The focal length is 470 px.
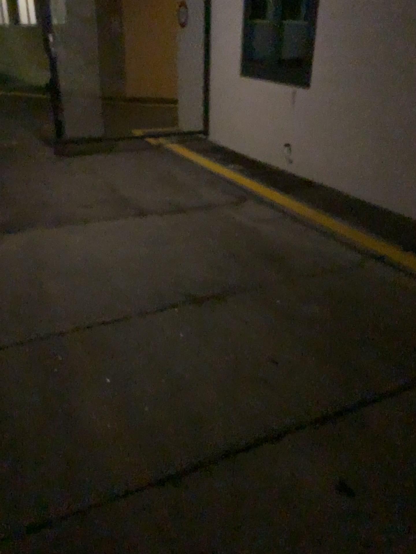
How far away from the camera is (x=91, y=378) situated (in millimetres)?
2184

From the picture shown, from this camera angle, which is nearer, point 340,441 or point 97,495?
point 97,495

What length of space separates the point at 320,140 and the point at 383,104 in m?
0.87

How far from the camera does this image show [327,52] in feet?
15.2

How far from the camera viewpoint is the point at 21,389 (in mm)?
2117

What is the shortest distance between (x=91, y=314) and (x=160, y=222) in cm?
172

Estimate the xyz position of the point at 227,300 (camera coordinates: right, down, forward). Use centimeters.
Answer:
(13, 18, 289)

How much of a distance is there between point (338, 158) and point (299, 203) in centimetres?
61

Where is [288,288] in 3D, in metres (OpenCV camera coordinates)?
(0.53, 0.11, 3.06)

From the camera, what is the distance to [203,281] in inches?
124

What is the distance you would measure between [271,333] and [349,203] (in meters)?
2.53

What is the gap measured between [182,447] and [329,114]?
3.94 meters

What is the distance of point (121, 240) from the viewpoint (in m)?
3.86

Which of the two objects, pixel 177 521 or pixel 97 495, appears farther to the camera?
pixel 97 495

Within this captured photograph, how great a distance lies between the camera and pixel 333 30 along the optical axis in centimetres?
452

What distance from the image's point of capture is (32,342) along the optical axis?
8.15 ft

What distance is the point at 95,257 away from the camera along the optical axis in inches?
138

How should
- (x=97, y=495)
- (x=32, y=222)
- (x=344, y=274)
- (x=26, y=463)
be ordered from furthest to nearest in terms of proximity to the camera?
(x=32, y=222), (x=344, y=274), (x=26, y=463), (x=97, y=495)

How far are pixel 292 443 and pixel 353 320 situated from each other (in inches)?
42.3

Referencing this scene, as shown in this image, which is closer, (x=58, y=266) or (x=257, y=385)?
(x=257, y=385)

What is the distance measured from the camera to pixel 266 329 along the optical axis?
2588 mm

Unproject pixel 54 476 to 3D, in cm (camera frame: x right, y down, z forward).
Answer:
(-55, 74, 167)

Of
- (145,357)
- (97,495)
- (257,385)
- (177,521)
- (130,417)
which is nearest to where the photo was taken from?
(177,521)
